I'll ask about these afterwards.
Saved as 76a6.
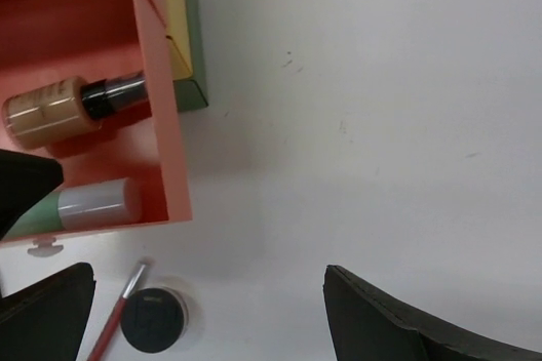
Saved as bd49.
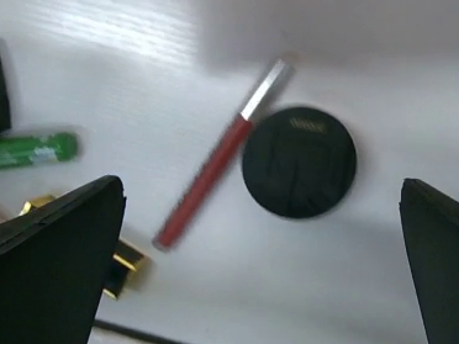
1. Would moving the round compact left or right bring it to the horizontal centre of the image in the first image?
right
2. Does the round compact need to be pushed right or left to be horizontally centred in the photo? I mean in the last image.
left
